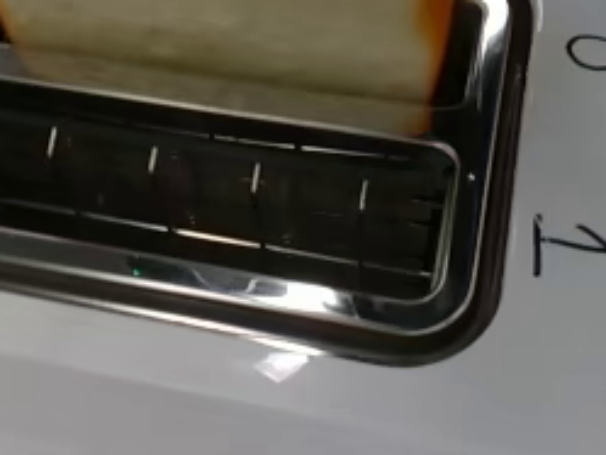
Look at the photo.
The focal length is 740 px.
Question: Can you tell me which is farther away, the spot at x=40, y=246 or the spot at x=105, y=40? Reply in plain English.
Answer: I'd go with the spot at x=105, y=40.

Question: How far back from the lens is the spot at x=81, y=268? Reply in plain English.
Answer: The depth is 14.5 cm.

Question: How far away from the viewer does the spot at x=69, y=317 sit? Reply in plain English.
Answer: Around 13.9 cm.

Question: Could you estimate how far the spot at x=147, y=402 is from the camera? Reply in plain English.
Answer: About 12.9 cm from the camera.

